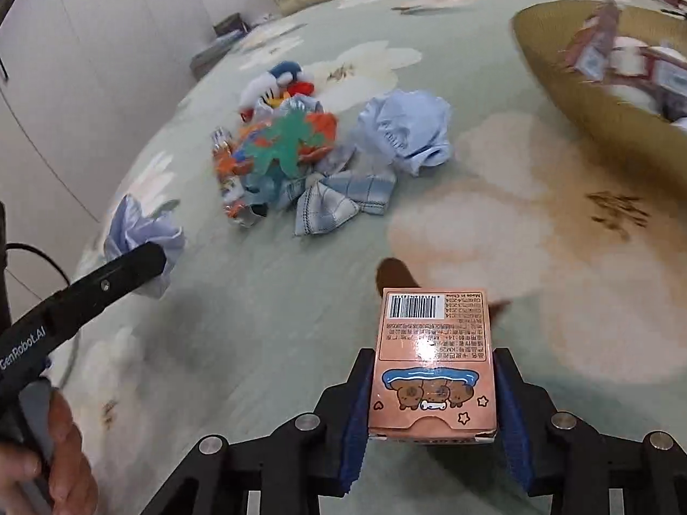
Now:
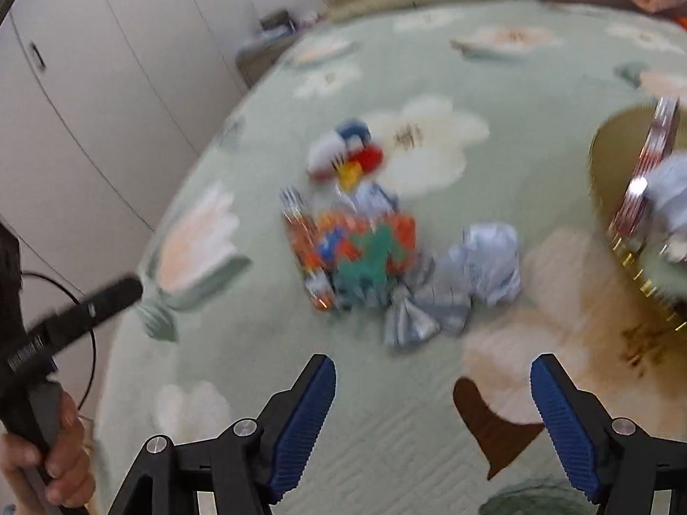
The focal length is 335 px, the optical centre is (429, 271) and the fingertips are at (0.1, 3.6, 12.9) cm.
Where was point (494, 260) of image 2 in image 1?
[411, 114]
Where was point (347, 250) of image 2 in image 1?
[260, 146]
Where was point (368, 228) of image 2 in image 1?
[282, 121]
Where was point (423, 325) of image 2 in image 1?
[337, 206]
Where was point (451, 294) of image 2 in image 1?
[372, 174]
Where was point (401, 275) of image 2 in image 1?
[315, 162]
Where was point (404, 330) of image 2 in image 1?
[315, 213]
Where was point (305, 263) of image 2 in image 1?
[225, 180]
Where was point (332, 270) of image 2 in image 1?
[246, 172]
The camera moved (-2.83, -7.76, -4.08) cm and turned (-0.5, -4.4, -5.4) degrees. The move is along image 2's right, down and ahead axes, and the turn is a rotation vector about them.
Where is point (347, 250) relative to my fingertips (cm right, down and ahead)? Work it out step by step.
In image 1: (260, 146)
Lens distortion: too large to triangulate
Depth ≈ 23.4 cm
Right of the camera ≈ -5.9 cm
Down from the camera ≈ -1.5 cm
Offset = (right, down, depth) − fingertips = (-5.9, -1.5, 23.4) − (0.1, 3.6, 12.9) = (-6.0, -5.1, 10.5) cm
If I closed now, would that point be between the fingertips? no
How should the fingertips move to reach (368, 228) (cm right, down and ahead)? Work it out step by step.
In image 1: (282, 121)
Lens distortion: too large to triangulate
Depth ≈ 23.4 cm
Right of the camera ≈ -4.4 cm
Down from the camera ≈ -3.1 cm
Offset = (right, down, depth) − fingertips = (-4.4, -3.1, 23.4) − (0.1, 3.6, 12.9) = (-4.5, -6.7, 10.5) cm
If I closed now, would that point be between the fingertips? no
